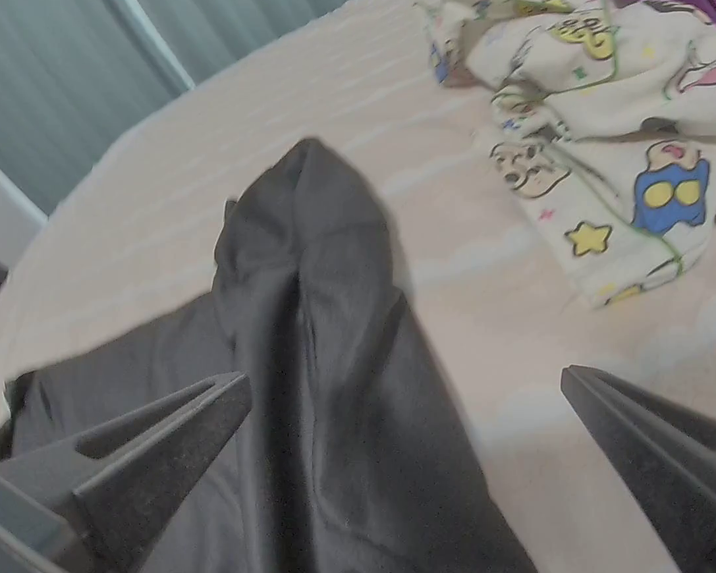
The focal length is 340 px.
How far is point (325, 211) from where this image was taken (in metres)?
0.205

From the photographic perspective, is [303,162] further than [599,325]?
Yes

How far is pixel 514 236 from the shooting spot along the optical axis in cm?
15.6

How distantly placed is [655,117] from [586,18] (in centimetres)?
7.2

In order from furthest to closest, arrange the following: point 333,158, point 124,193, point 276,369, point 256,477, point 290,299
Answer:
point 124,193, point 333,158, point 290,299, point 276,369, point 256,477

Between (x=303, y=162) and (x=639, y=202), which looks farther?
(x=303, y=162)

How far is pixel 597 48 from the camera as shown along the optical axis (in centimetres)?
11.7

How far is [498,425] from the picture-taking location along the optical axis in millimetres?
120

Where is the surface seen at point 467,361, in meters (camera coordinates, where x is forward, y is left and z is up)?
(0.138, -0.044, -0.032)

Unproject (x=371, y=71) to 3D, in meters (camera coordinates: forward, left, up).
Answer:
(0.357, -0.012, 0.256)

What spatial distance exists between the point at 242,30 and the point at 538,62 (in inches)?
56.28

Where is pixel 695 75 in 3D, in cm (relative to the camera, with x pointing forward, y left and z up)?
(9.1, -15.7, 8.8)

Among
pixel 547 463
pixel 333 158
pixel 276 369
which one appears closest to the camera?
pixel 547 463

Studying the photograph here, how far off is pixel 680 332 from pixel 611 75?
127 millimetres

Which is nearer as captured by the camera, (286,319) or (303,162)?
(286,319)

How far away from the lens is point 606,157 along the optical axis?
0.129 meters

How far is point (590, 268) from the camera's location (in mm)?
124

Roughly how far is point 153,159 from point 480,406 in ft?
2.338

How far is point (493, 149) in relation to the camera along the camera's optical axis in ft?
0.605

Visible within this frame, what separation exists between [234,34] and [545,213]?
149.1 cm

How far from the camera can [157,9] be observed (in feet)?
3.232

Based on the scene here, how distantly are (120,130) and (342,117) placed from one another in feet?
5.701

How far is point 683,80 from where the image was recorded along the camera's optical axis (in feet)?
0.310
